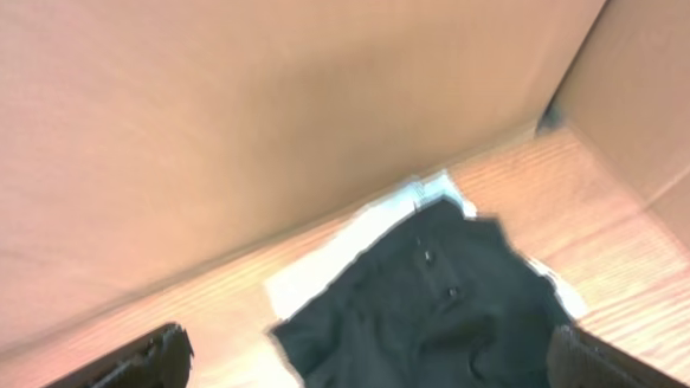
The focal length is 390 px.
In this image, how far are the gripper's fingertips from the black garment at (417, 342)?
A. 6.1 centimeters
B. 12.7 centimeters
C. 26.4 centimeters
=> C
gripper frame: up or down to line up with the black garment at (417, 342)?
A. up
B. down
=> B
